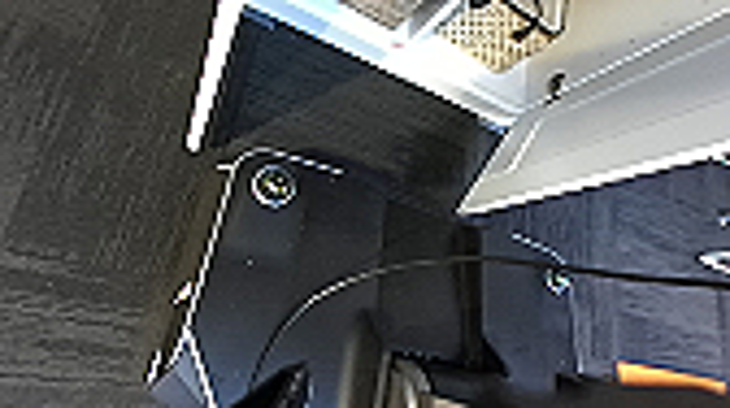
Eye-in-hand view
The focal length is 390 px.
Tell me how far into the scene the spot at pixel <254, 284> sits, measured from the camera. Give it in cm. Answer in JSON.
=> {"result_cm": 46.5}
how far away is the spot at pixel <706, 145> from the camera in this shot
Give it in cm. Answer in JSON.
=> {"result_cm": 50.0}
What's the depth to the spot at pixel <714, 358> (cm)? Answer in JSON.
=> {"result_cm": 142.7}
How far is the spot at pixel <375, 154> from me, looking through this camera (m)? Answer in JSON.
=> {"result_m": 0.945}
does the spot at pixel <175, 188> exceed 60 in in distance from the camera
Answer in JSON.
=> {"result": false}
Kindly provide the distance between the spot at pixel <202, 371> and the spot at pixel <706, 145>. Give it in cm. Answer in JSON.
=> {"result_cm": 67.2}
